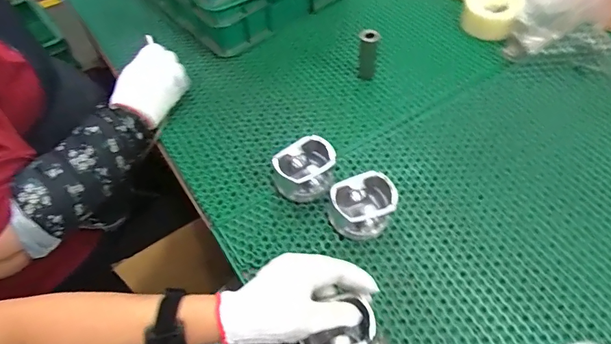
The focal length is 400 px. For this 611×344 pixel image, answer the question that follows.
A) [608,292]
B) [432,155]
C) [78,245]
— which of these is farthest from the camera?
[78,245]

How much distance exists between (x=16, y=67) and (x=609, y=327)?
0.79 m

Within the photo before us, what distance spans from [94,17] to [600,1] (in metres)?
1.05

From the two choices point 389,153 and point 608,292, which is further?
point 389,153

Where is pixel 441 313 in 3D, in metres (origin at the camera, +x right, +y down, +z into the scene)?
(0.148, 0.153, 0.435)

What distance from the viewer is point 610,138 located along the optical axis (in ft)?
1.86

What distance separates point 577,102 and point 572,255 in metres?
0.26

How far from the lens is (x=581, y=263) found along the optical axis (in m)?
0.46

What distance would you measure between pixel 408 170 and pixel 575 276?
22.3 cm

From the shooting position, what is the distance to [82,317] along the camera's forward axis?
1.150ft

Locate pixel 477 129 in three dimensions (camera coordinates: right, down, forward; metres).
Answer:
(0.249, -0.061, 0.581)

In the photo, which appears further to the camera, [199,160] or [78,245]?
[78,245]

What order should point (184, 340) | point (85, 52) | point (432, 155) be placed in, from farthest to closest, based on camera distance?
point (85, 52), point (432, 155), point (184, 340)

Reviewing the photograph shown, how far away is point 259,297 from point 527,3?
0.62 metres

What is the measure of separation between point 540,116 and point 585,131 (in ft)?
0.20

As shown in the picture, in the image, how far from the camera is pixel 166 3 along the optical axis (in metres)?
0.81

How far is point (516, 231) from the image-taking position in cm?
48.8

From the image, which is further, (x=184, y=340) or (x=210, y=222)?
(x=210, y=222)

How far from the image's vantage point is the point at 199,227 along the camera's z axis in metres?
0.64

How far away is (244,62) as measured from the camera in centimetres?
70.1

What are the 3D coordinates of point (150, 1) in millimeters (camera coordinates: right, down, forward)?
(-326, -359, 842)

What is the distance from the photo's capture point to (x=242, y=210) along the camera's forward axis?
20.57 inches

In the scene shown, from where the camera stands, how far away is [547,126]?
0.58 meters
